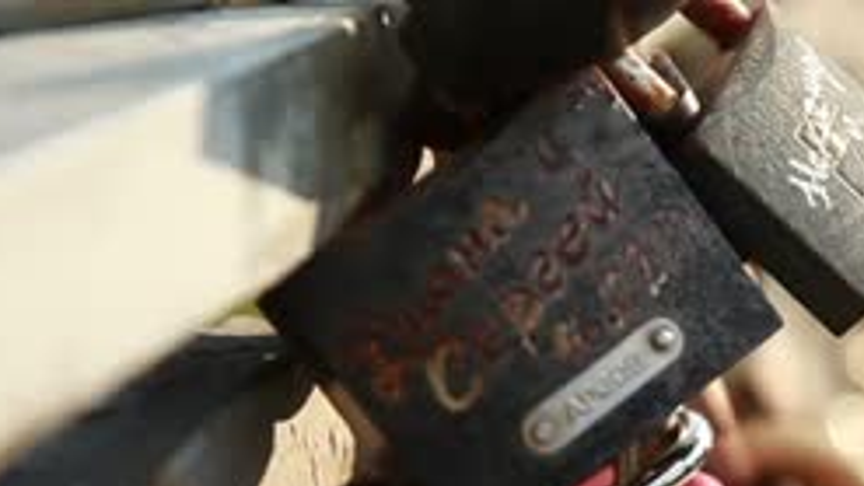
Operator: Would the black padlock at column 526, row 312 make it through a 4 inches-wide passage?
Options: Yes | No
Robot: Yes
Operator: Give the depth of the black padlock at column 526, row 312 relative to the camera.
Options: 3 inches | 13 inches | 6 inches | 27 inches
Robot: 27 inches
